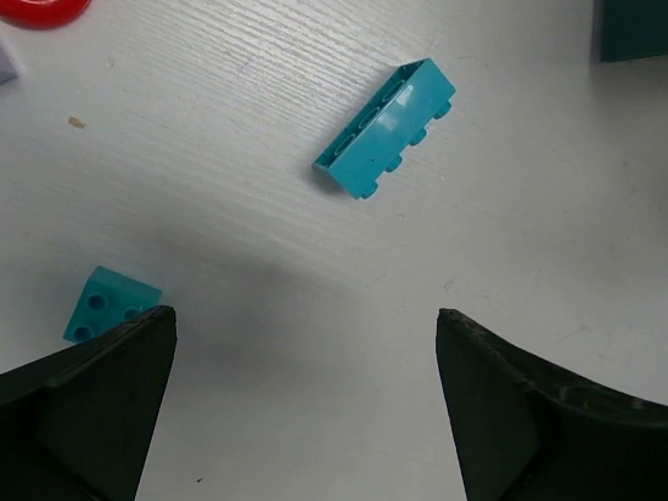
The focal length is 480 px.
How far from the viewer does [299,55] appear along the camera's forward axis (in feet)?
0.718

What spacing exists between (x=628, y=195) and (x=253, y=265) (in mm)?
218

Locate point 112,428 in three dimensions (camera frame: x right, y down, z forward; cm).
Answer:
(-4.9, 4.0, 10.3)

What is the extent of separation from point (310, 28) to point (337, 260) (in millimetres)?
111

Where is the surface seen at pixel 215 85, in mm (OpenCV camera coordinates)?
(-53, -73, 213)

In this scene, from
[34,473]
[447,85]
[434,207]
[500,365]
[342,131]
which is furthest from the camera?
[434,207]

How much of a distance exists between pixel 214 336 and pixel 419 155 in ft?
0.456

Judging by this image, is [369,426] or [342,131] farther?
[369,426]

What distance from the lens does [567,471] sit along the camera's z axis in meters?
0.069

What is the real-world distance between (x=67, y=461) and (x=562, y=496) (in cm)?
8.5

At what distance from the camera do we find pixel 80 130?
0.205 m

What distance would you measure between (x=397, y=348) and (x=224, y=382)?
3.81 inches

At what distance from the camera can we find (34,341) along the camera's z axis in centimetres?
22.1

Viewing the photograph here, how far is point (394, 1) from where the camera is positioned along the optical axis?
0.223 m

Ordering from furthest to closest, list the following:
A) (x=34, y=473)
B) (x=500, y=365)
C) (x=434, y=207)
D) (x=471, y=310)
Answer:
1. (x=471, y=310)
2. (x=434, y=207)
3. (x=500, y=365)
4. (x=34, y=473)

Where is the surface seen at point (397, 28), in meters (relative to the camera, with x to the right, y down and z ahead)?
(0.029, -0.104, 0.226)

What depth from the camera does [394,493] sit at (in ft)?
0.968

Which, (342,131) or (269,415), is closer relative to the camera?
(342,131)

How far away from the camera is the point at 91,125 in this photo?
20.5cm

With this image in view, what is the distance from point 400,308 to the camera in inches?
10.37

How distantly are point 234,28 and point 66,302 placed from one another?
0.148m

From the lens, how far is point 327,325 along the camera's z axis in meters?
0.255
